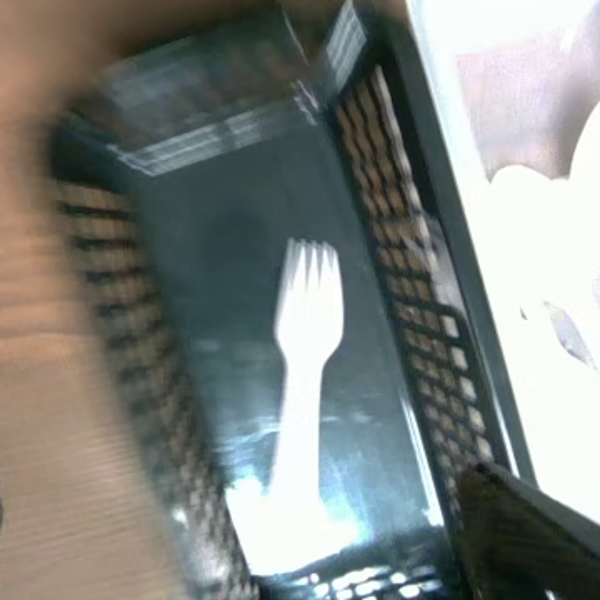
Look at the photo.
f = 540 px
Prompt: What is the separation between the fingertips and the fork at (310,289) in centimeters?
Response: About 17.6 centimeters

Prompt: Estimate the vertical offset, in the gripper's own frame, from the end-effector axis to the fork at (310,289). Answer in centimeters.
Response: 3.7 centimeters down

